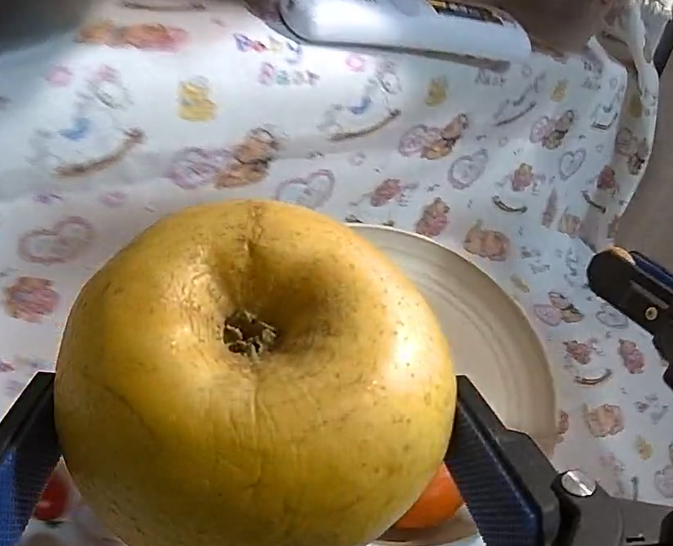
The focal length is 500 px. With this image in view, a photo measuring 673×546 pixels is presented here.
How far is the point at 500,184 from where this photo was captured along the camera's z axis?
36.5 centimetres

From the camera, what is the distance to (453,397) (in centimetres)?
9.5

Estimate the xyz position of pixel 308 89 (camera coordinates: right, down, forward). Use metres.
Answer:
(-0.011, -0.082, 0.213)

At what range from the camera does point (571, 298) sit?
0.399 m

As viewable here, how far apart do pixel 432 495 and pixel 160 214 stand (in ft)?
0.584

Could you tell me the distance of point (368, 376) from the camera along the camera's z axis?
80 millimetres

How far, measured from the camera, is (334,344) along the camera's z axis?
0.083 metres

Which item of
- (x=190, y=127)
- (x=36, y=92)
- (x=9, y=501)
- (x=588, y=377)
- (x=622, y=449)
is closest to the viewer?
(x=9, y=501)

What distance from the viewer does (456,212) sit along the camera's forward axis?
36.2cm

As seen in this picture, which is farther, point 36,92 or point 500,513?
point 36,92

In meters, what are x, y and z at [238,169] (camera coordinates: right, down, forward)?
(-0.046, -0.049, 0.229)

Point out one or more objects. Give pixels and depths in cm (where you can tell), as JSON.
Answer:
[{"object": "mandarin", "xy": [430, 497]}, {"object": "big yellow pear", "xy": [252, 389], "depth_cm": 7.6}]

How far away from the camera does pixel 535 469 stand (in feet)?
0.265

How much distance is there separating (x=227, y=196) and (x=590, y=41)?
1.121 ft

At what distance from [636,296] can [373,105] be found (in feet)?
0.501

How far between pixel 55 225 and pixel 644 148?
44.4 cm

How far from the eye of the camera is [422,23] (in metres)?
0.218
